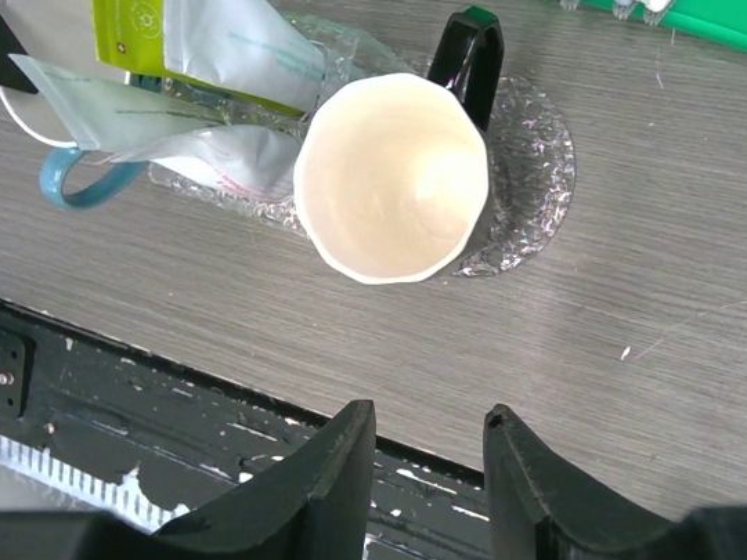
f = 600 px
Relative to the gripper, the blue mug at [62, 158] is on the left.
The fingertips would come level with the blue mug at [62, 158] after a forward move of 19.6 cm.
